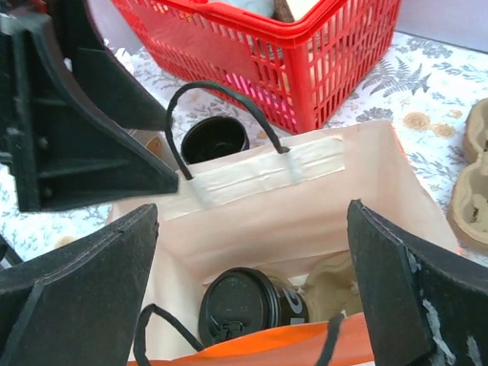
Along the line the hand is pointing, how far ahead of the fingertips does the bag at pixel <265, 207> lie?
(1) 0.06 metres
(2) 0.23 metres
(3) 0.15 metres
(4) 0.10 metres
4

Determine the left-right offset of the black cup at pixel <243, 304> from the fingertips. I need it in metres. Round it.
left 0.01 metres

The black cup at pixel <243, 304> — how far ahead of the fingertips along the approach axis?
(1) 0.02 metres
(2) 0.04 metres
2

